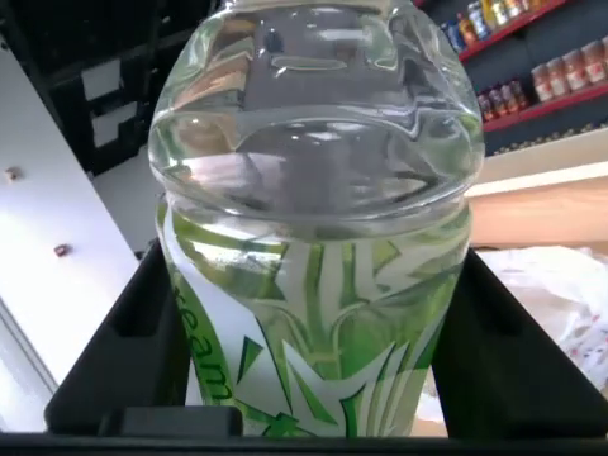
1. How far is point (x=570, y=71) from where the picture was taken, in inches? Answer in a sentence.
From the lens, point (x=570, y=71) is about 76.4 inches away.
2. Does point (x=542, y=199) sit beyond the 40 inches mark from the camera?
no
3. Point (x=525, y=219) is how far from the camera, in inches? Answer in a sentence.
The z-distance from the camera to point (x=525, y=219) is 30.8 inches.
